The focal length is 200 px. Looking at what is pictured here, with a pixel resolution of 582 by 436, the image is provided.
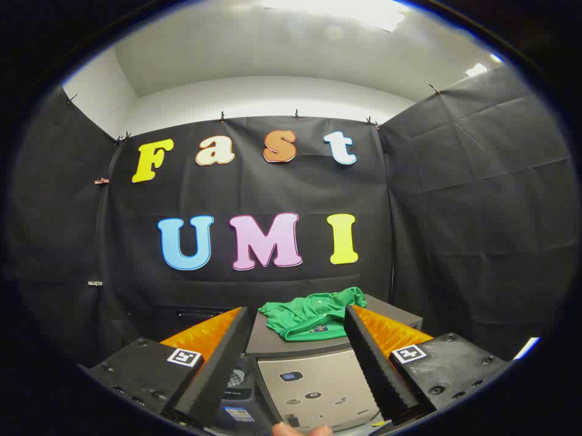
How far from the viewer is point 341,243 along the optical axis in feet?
3.316

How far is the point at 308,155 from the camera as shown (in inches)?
44.79

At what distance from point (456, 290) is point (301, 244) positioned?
2.636 ft

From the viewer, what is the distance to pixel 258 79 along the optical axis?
139.8 centimetres

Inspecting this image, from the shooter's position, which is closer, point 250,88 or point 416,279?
point 416,279

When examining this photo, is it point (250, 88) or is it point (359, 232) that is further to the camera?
point (250, 88)

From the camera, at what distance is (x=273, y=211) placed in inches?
40.66

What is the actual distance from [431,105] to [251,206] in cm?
124.4

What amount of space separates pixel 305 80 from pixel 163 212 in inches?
68.54

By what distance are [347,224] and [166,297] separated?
42.82 inches

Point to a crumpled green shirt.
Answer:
(313, 315)

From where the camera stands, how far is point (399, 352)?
6.0cm

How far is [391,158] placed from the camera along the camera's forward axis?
107.5 cm

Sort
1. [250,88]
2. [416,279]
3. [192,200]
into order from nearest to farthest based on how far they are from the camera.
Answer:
1. [416,279]
2. [192,200]
3. [250,88]

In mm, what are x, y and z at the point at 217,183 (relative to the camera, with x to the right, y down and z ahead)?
(-408, -225, 1044)

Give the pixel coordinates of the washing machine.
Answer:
(316, 381)

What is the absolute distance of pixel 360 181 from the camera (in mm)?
1121

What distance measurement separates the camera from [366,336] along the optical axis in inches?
3.55

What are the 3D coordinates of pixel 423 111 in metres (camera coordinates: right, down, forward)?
(0.758, -0.727, 0.798)
